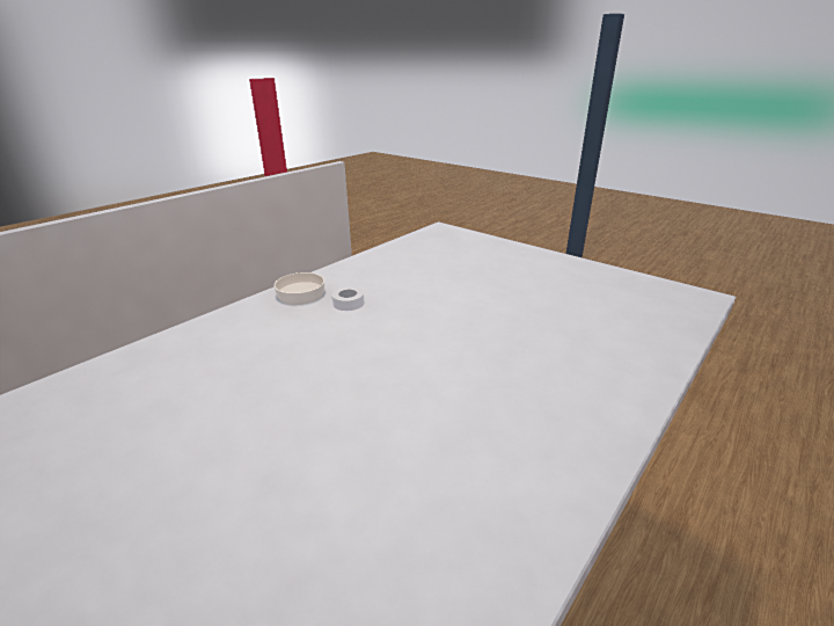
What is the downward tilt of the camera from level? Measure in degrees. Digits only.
29

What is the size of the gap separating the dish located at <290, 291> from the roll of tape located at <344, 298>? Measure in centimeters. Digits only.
2.6

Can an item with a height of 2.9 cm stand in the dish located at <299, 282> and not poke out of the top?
no

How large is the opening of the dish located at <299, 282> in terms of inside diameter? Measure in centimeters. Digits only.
8.3

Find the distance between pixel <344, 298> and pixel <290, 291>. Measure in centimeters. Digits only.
11.9

